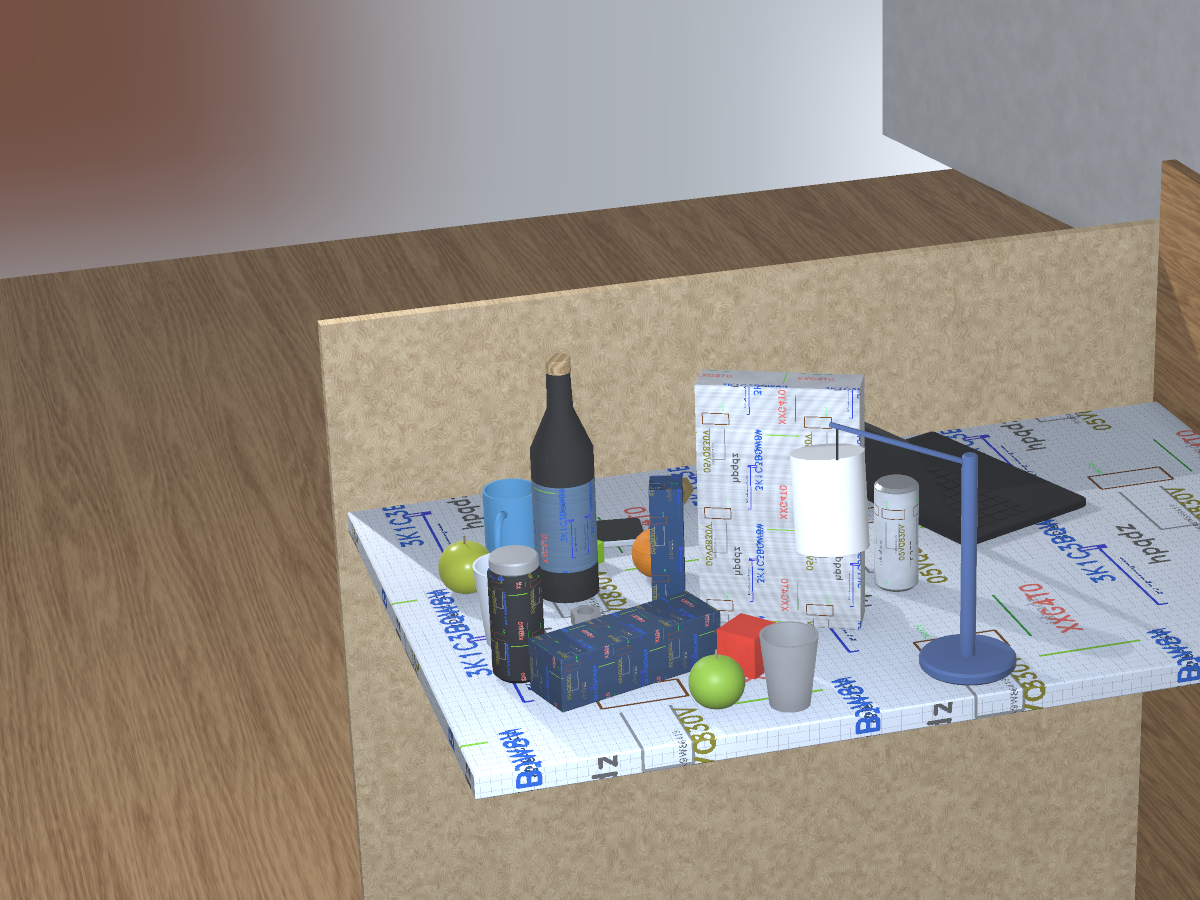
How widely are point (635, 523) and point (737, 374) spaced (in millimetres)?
403

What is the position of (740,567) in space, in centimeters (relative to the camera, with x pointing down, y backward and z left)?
(13.7, -344.5, -16.4)

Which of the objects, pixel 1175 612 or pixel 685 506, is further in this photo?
pixel 685 506

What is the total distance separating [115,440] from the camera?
6.654 metres

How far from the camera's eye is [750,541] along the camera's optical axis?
343.0 cm

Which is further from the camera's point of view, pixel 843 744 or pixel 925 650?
pixel 843 744

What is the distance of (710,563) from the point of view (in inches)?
135.83

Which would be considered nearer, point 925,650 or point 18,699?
point 925,650

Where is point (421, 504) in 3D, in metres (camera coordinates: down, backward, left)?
(0.071, -3.840, 0.232)

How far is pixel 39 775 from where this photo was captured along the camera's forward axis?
5189mm

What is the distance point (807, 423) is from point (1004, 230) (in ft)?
14.984

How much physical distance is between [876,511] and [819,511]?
290 mm

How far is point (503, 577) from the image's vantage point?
10.826 ft

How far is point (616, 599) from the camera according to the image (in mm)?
3548

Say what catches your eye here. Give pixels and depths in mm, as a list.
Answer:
- cup (789, 664): 3229 mm
- box (666, 535): 3397 mm

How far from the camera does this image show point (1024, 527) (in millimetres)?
3698

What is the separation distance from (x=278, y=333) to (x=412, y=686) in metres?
3.385

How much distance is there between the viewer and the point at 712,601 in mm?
3468
